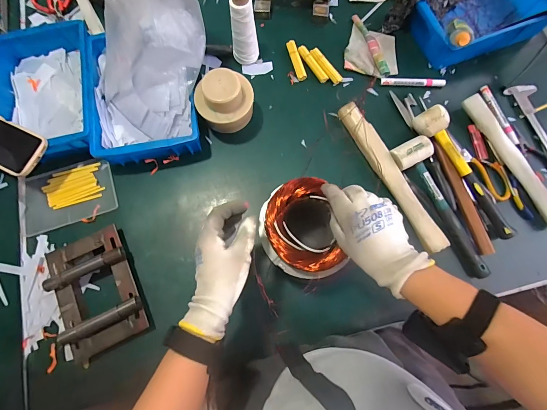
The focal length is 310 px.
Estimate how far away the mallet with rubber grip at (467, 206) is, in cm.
59.3
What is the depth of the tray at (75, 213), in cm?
62.3
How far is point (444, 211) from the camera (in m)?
0.567
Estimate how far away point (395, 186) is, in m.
0.604
